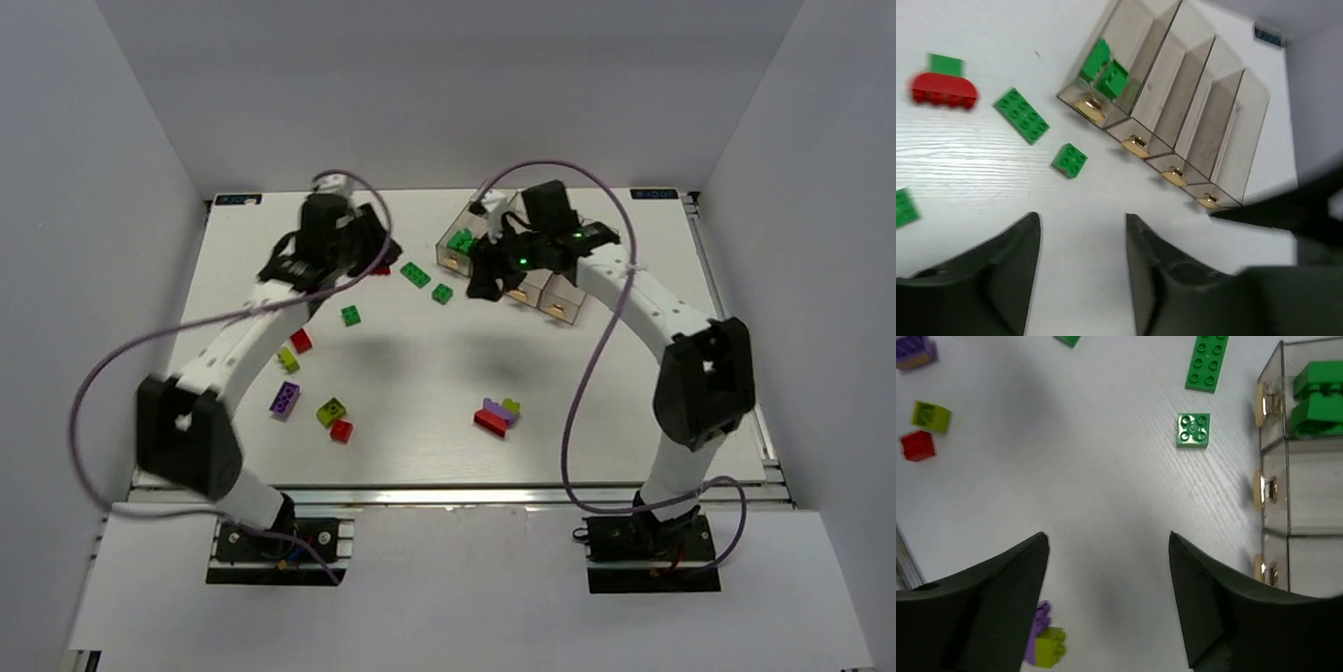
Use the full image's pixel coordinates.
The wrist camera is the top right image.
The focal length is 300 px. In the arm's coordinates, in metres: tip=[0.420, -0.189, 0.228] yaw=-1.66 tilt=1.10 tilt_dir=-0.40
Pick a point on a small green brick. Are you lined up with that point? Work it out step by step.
Small green brick: at (1070, 160)
Going straight down, the gripper lands at: (988, 222)
Error right in the picture ≈ 0.089 m
Error up in the picture ≈ 0.076 m
Picture right, in the arm's axes = (cos(yaw), sin(yaw)) = (cos(-1.66), sin(-1.66)) = (-0.089, -0.996)
Picture up, in the arm's axes = (-sin(yaw), cos(yaw)) = (0.996, -0.089)
Move = error right × picture right + error up × picture up = 0.089 × (-0.089, -0.996) + 0.076 × (0.996, -0.089) = (0.068, -0.095) m
New position = tip + move = (0.420, -0.189) + (0.068, -0.095) = (0.488, -0.284) m
Length of the move = √(0.068² + (-0.095)²) = 0.117 m
Lined up (within 0.02 m)? 0.117 ≥ 0.02, so no
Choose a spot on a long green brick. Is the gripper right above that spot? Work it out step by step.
Long green brick: at (1021, 115)
Going straight down, the gripper lands at: (988, 222)
Error right in the picture ≈ 0.029 m
Error up in the picture ≈ 0.126 m
Picture right, in the arm's axes = (cos(yaw), sin(yaw)) = (cos(-1.66), sin(-1.66)) = (-0.089, -0.996)
Picture up, in the arm's axes = (-sin(yaw), cos(yaw)) = (0.996, -0.089)
Move = error right × picture right + error up × picture up = 0.029 × (-0.089, -0.996) + 0.126 × (0.996, -0.089) = (0.123, -0.040) m
New position = tip + move = (0.420, -0.189) + (0.123, -0.040) = (0.543, -0.229) m
Length of the move = √(0.123² + (-0.040)²) = 0.129 m
Lined up (within 0.02 m)? 0.129 ≥ 0.02, so no
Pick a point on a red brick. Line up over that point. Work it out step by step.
Red brick: at (945, 87)
Going straight down, the gripper lands at: (988, 222)
Error right in the picture ≈ -0.055 m
Error up in the picture ≈ 0.132 m
Picture right, in the arm's axes = (cos(yaw), sin(yaw)) = (cos(-1.66), sin(-1.66)) = (-0.089, -0.996)
Picture up, in the arm's axes = (-sin(yaw), cos(yaw)) = (0.996, -0.089)
Move = error right × picture right + error up × picture up = -0.055 × (-0.089, -0.996) + 0.132 × (0.996, -0.089) = (0.136, 0.043) m
New position = tip + move = (0.420, -0.189) + (0.136, 0.043) = (0.556, -0.146) m
Length of the move = √(0.136² + 0.043²) = 0.143 m
Lined up before the move (within 0.02 m)? 0.143 ≥ 0.02, so no
